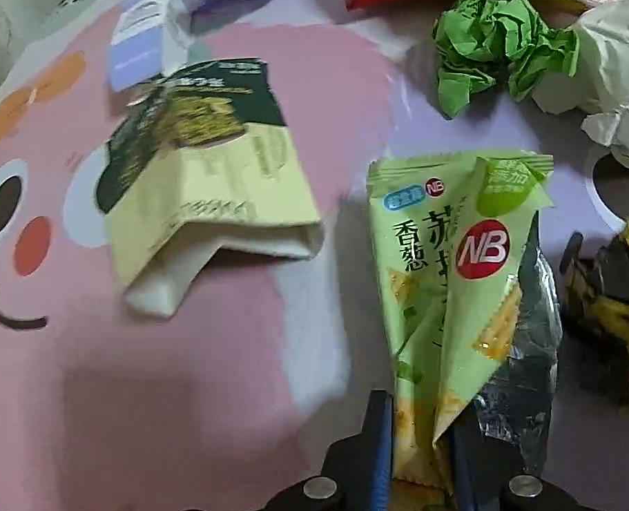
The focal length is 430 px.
(1) Please tell me whether the point at <505, 455> or the point at <72, 413> is farther from the camera.
Solution: the point at <72, 413>
(2) Distance between the point at <267, 319> and the point at <485, 178> please
(Unit: centimetres) No need to be exact.
Solution: approximately 8cm
(3) Distance of the point at <485, 178> from the lens? (Unit: centimetres) No need to be exact.
Solution: approximately 10cm
(4) Work out whether the point at <267, 319> or the point at <249, 506> is the more distant one.
Solution: the point at <267, 319>
(5) Depth reading at the point at <465, 104>? (Unit: centimetres) No need to be exact.
Solution: approximately 16cm
(6) Say how far the point at <72, 413> is from the point at <249, 506>. (Unit: centimetres) No need to be exact.
Solution: approximately 8cm
(7) the camera and the point at <442, 68> more than 30cm apart? (Y/N)
Solution: N
